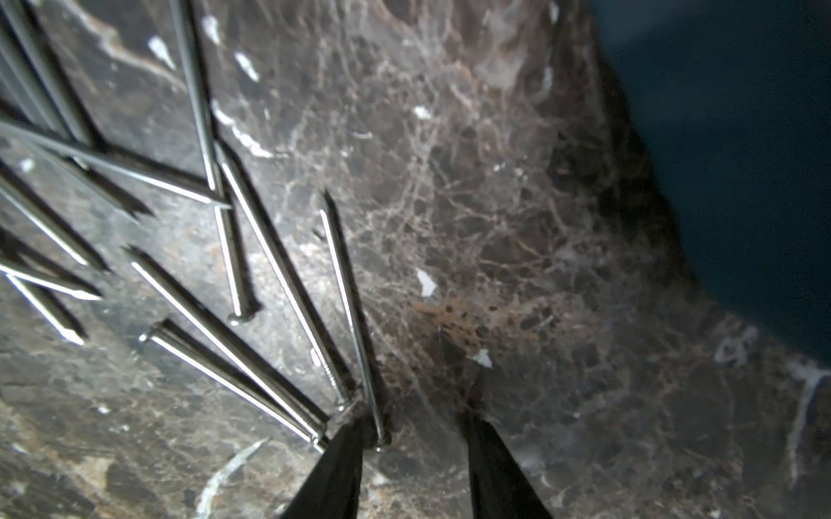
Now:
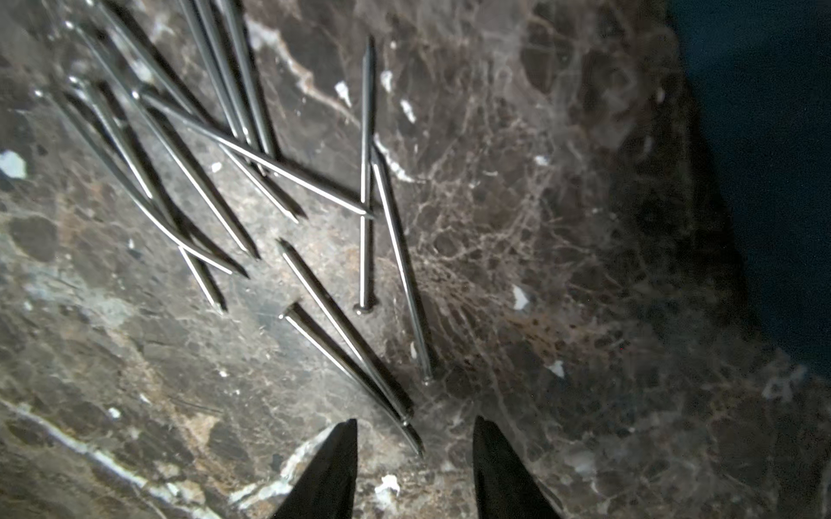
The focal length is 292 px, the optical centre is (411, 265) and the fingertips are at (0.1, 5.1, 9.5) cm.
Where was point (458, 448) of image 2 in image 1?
[388, 458]
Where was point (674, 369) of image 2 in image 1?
[614, 343]
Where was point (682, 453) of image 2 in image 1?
[635, 433]
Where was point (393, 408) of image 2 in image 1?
[301, 424]
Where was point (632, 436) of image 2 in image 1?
[577, 422]
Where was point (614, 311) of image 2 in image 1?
[537, 285]
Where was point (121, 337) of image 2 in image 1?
out of view
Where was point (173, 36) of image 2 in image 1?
out of view
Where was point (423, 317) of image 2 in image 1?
[317, 318]
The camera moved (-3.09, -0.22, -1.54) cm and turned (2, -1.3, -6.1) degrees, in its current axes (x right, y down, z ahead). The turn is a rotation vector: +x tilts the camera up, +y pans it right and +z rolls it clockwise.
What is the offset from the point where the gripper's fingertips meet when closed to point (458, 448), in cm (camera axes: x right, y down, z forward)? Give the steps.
Match in image 1: (388, 458)
Lens distortion: small
Without the rotation = (388, 458) rotated by (-2, 1.3, 6.1) degrees = (373, 469)
Shift in x = 373 − 458 = -85 px
Pixels from centre = 373 − 411 = -38 px
Depth = (focal length × move right − pixels from centre × move ahead) / shift = (292 × (-3.09) − (-38) × (-1.54)) / (-85) = (-902.28 − 58.52) / (-85) = -960.8 / (-85) = 11.3 cm
Right of the camera ≈ 1.8 cm
Down from the camera ≈ 6.6 cm
From the fingertips = (right, down, depth) − fingertips = (1.8, 6.6, 11.3) − (0.1, 5.1, 9.5) = (1.7, 1.5, 1.8) cm
Between the fingers? no
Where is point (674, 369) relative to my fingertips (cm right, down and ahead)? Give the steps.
Match in image 1: (614, 343)
Lens distortion: small
Without the rotation = (614, 343) rotated by (-2, 1.3, 6.1) degrees = (616, 378)
Shift in x = 616 − 674 = -58 px
Pixels from centre = 616 − 411 = 205 px
Depth = (focal length × move right − pixels from centre × move ahead) / shift = (292 × (-3.09) − 205 × (-1.54)) / (-58) = (-902.28 − (-315.7)) / (-58) = -586.58 / (-58) = 10.1 cm
Right of the camera ≈ 9.1 cm
Down from the camera ≈ 3.3 cm
From the fingertips = (right, down, depth) − fingertips = (9.1, 3.3, 10.1) − (0.1, 5.1, 9.5) = (9.0, -1.8, 0.6) cm
Between the fingers? no
